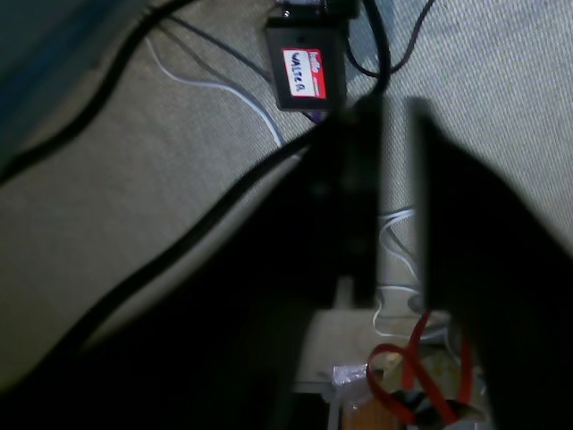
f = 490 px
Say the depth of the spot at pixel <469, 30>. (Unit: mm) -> 729 mm
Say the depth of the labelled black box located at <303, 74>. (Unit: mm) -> 679 mm
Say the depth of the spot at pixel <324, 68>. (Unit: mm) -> 664 mm
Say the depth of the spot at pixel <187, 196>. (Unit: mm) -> 1053 mm
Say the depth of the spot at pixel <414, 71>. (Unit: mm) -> 802 mm
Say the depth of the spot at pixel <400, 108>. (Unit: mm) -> 864 mm
